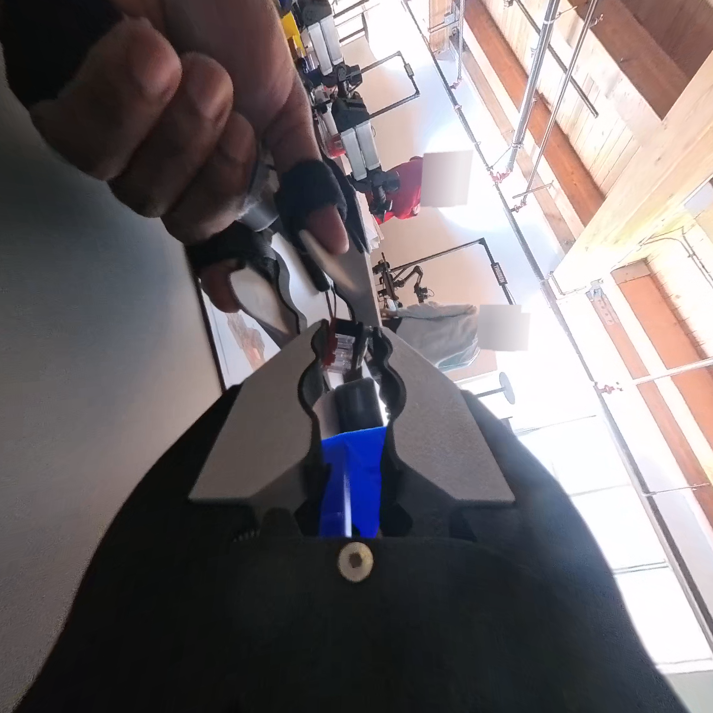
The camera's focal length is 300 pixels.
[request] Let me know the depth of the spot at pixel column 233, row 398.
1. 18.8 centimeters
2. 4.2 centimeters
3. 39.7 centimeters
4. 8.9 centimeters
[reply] 4
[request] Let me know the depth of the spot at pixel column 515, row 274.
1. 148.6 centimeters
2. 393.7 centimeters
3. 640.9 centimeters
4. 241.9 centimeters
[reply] 2
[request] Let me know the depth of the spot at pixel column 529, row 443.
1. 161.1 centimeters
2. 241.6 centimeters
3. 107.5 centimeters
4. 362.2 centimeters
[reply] 4
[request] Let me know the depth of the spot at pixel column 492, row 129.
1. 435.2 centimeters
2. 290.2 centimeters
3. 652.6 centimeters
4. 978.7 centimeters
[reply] 1
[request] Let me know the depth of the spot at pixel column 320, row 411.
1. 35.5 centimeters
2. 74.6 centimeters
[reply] 1
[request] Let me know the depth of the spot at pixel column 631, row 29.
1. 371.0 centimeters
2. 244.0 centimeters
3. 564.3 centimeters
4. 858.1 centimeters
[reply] 2
